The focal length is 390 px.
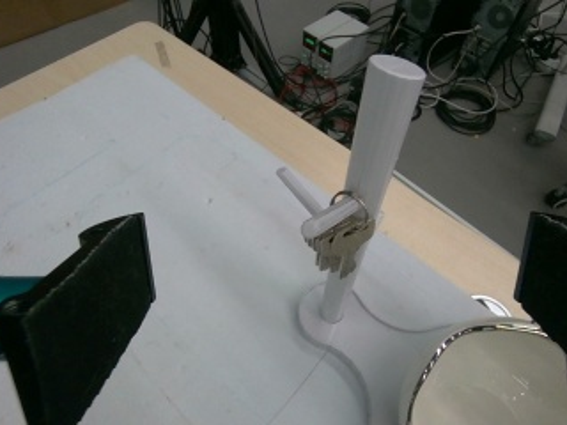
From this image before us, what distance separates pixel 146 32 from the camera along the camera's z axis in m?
0.610

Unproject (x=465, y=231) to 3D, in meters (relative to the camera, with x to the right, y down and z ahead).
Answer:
(0.190, 0.020, 0.398)

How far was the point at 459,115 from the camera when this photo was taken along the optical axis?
1.416 m

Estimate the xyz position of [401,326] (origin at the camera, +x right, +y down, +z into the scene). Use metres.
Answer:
(0.100, 0.097, 0.325)

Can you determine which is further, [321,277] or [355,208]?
[321,277]

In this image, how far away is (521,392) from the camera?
27.0 centimetres

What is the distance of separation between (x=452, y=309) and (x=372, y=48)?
4.911ft

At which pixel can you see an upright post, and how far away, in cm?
(376, 167), 15.8 cm

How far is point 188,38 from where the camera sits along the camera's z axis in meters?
1.339

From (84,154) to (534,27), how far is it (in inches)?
76.39

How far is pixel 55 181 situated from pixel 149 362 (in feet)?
0.774

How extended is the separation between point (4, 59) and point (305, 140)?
1.819 m

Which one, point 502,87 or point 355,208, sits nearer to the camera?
point 355,208

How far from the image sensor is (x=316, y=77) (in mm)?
1534

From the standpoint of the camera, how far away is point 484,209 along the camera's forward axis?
47.85 inches

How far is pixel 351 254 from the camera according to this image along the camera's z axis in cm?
20.8

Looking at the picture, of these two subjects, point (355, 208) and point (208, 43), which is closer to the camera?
point (355, 208)

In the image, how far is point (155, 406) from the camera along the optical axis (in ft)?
0.998
